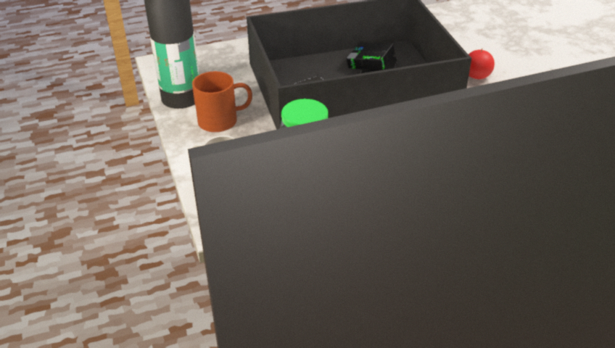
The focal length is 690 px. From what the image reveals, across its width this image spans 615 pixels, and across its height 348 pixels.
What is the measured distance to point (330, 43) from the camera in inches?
63.99

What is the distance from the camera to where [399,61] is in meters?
1.606

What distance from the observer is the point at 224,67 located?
159.5 centimetres

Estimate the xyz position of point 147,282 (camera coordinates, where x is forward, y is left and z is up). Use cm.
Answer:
(221.3, 51.1, -34.7)

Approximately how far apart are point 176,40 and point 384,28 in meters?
0.524

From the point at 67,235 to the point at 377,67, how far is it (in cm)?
136.3

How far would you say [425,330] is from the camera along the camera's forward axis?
1.232 meters

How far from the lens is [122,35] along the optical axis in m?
2.753

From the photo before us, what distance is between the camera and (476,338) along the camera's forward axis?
131.2 cm

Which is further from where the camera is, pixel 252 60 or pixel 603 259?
pixel 252 60

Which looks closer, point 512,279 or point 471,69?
point 512,279

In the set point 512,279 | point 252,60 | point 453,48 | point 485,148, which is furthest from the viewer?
point 252,60

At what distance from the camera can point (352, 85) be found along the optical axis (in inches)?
53.27

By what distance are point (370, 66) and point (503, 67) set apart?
0.313m

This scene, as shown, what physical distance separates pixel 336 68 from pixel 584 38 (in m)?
0.625

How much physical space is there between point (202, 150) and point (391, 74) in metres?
0.628

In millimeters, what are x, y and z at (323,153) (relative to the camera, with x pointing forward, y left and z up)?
(885, -21, 26)

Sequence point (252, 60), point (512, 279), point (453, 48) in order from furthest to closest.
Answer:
point (252, 60)
point (453, 48)
point (512, 279)

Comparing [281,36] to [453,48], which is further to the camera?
[281,36]

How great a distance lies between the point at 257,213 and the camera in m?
0.911

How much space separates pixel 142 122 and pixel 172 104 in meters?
1.470

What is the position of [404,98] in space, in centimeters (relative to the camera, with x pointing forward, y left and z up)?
(140.8, -19.7, 15.4)

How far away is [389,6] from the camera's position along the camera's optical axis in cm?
160.6
